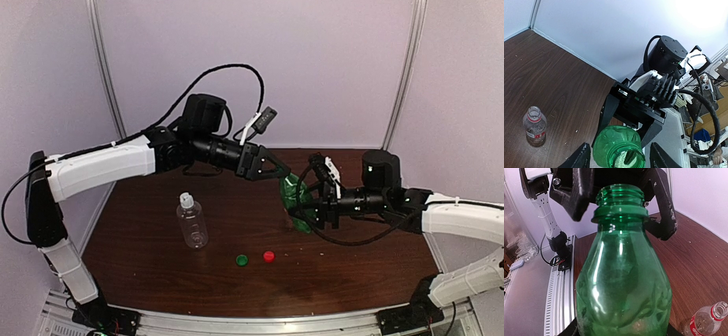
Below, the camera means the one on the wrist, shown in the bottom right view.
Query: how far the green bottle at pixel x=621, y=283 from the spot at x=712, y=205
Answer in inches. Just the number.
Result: 26.1
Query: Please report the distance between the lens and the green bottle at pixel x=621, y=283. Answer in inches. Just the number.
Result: 1.7
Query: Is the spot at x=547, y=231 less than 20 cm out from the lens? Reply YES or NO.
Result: NO.
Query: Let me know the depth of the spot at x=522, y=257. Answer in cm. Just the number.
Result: 68.7
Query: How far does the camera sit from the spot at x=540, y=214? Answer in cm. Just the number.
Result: 37.9
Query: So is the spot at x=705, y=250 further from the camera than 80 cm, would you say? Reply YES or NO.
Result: NO.
